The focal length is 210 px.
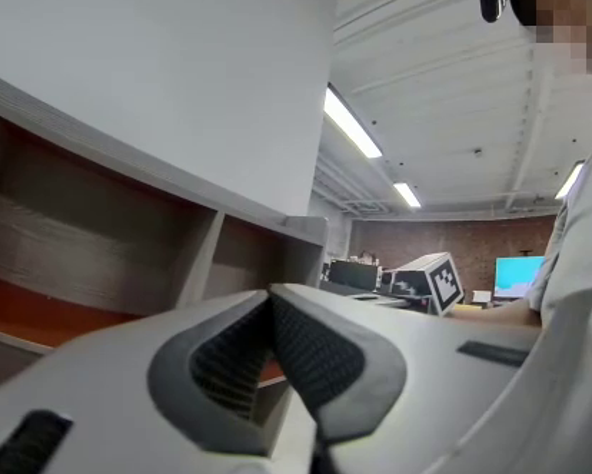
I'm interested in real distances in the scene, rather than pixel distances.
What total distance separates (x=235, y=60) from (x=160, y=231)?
41.7 centimetres

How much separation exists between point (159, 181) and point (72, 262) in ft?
0.64

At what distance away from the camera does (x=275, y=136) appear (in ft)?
1.64

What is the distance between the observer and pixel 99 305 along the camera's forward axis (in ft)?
0.84

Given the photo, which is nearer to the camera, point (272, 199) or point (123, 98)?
point (123, 98)

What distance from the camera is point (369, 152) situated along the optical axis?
208.5 centimetres

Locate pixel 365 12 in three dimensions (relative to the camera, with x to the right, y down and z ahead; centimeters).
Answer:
(55.1, -144.3, 95.2)

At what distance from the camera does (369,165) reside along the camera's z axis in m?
3.16

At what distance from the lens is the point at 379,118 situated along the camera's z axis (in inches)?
82.93

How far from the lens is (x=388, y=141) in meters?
2.51

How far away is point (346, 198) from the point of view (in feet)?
15.21

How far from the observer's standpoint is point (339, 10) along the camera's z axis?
0.97 meters

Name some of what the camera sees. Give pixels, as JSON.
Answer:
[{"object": "shelf", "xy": [6, 238]}]

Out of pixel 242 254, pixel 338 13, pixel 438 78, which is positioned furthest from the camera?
pixel 438 78

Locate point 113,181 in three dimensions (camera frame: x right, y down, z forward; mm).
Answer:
(-269, -70, 244)

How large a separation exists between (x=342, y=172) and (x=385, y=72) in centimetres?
194.8

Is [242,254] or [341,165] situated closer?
[242,254]

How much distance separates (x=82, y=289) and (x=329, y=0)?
1.42 meters
